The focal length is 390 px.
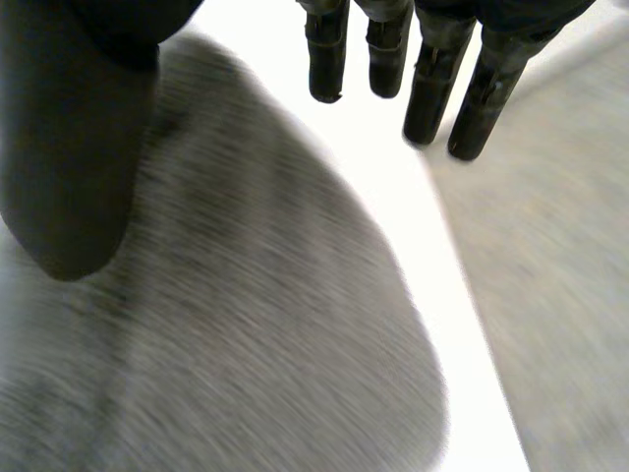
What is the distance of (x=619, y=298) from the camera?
540 mm

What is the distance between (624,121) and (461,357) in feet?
1.558

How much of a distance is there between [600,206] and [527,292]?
0.566ft

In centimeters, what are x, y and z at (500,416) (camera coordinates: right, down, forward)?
(26.6, 25.8, 53.8)

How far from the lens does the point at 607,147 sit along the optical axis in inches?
24.60

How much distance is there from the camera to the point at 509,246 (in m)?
0.666

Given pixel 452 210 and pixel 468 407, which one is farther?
pixel 452 210

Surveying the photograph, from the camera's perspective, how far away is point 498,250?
0.675 meters

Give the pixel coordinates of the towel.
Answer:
(247, 335)

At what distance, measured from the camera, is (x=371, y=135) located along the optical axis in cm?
66.8

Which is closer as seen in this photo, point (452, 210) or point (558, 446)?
point (558, 446)

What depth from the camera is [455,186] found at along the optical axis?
78.0 centimetres

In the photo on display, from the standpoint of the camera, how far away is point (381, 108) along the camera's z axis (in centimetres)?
76.8

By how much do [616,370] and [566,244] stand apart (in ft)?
0.627

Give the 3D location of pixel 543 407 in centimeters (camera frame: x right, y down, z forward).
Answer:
(33.2, 25.0, 54.9)

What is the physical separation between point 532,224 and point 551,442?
1.085 ft

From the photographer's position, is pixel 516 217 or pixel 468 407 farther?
pixel 516 217

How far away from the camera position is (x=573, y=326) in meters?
0.562
